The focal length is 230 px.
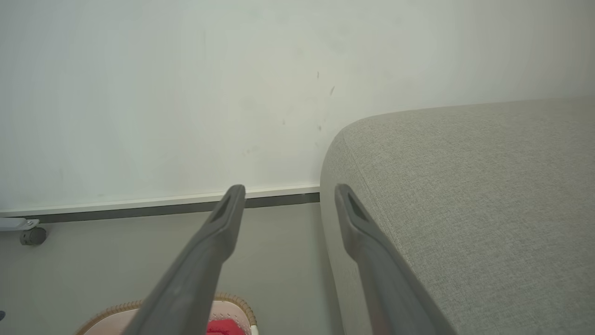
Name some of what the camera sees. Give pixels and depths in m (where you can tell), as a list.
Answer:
- seat (464, 195): 0.220 m
- basket (230, 307): 0.367 m
- small grey caster (32, 236)

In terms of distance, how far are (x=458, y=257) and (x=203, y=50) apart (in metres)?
0.553

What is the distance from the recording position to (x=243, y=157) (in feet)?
2.015

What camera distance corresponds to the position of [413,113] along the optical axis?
1.270 ft

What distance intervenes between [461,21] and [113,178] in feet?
3.118

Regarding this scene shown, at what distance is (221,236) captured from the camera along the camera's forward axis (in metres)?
0.085

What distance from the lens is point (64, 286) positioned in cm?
54.2

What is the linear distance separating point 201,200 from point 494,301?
2.274ft

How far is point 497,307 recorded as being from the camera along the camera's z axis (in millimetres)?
147

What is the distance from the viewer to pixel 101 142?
571 mm

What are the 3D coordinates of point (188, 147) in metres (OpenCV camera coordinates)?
(-0.287, -0.103, 0.591)

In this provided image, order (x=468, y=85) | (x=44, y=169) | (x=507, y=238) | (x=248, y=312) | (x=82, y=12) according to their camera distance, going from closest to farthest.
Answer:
(x=507, y=238)
(x=248, y=312)
(x=82, y=12)
(x=468, y=85)
(x=44, y=169)

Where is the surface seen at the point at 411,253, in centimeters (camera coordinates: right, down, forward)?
(10.4, 6.1, 20.3)

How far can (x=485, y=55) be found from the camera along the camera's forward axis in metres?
0.481

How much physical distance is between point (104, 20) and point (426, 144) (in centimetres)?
63.2

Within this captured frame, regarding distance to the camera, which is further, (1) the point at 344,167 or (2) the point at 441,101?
(2) the point at 441,101

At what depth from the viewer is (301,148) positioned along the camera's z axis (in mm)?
605

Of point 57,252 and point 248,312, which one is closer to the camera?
point 248,312
